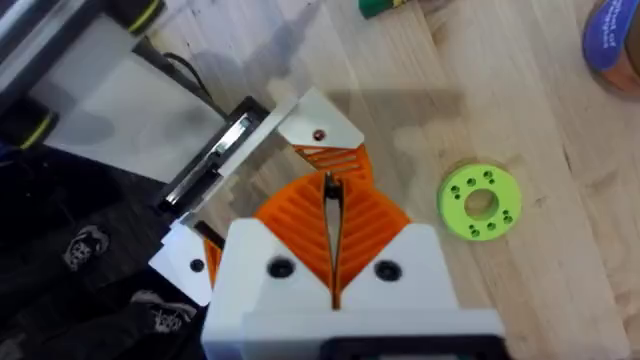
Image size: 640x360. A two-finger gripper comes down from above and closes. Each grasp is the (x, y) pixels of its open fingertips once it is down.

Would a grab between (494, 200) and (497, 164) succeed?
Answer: No

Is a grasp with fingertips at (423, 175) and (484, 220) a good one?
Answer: No

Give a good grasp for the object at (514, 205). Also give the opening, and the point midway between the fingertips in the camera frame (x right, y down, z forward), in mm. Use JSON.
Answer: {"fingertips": [[450, 234], [458, 159]], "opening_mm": 90, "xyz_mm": [150, 27, 421]}

